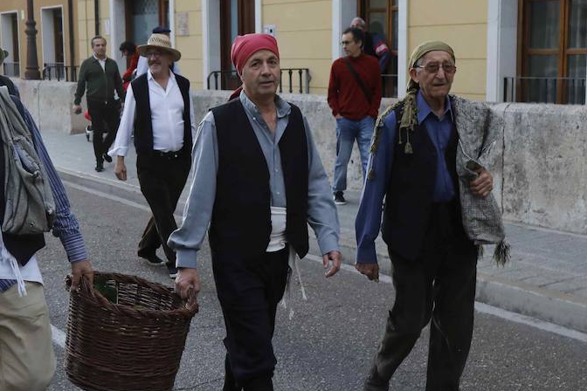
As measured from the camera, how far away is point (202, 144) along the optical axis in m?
3.75

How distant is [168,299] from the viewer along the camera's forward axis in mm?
3715

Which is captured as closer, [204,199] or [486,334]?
[204,199]

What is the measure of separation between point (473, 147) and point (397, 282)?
2.26ft

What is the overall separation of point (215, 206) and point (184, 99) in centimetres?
331

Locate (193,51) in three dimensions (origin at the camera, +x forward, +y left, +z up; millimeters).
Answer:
(16155, 1726, 2480)

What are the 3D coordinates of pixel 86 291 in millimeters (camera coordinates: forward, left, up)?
(3423, 753, -348)

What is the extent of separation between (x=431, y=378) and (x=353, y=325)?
5.71ft

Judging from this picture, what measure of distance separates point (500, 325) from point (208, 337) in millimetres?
1864

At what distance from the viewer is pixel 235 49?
3886 mm

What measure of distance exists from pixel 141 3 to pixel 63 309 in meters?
13.2

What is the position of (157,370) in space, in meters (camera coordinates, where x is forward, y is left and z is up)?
(3.52, 0.51, -0.65)

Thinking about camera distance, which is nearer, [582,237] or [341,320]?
[341,320]

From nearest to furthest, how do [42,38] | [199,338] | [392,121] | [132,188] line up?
[392,121]
[199,338]
[132,188]
[42,38]

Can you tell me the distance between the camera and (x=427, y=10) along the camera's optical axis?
11.2 meters

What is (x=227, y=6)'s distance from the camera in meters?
15.7

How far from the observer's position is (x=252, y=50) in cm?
376

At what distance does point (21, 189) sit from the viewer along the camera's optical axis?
3.23 metres

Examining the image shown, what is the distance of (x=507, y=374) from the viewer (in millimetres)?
5046

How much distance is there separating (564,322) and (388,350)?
2.11m

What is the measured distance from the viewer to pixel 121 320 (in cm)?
337

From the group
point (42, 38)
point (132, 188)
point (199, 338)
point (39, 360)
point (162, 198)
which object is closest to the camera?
point (39, 360)

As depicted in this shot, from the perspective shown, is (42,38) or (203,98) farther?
(42,38)
